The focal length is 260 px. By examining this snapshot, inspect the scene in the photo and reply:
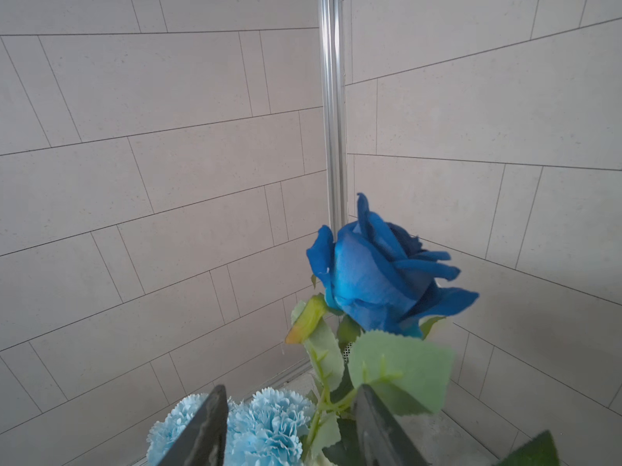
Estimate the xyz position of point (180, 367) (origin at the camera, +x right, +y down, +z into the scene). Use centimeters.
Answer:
(-28.2, 26.9, 53.1)

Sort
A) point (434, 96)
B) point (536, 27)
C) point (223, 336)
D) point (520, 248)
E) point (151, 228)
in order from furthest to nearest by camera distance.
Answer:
1. point (223, 336)
2. point (151, 228)
3. point (434, 96)
4. point (520, 248)
5. point (536, 27)

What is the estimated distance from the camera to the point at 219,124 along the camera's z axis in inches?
18.18

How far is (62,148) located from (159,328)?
1.063ft

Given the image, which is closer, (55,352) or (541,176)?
(541,176)

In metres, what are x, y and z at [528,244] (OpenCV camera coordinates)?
(0.274, 0.015, 0.353)

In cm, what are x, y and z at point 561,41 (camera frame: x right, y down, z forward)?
(23.8, -17.0, 27.7)

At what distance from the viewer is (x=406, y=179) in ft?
1.57

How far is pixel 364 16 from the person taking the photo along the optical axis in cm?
45.1

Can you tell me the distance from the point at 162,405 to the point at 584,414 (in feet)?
2.31

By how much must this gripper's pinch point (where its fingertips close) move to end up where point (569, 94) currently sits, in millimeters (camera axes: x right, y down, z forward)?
(260, -181, 191)

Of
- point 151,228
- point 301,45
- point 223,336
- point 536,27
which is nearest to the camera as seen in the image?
point 536,27

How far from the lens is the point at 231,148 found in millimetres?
483

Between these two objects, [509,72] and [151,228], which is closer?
[509,72]

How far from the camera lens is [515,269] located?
0.37m

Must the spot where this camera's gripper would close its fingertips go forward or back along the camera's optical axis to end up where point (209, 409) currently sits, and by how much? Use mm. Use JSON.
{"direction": "back", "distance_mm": 19}

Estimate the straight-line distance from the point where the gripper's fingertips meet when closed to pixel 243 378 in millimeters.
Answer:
622

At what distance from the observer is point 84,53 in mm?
347

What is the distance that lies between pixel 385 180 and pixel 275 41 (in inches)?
12.21

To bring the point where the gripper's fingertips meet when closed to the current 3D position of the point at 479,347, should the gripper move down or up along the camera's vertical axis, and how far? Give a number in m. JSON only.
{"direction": "down", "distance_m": 0.123}

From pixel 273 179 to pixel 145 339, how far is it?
38.8 centimetres

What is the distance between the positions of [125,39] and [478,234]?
1.886 feet

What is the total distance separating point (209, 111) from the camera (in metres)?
0.45

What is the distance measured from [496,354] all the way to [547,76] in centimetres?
36.0

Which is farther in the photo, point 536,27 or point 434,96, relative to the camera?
point 434,96

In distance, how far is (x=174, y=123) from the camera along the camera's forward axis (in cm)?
42.5

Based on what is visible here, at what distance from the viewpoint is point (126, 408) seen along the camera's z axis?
1.606ft
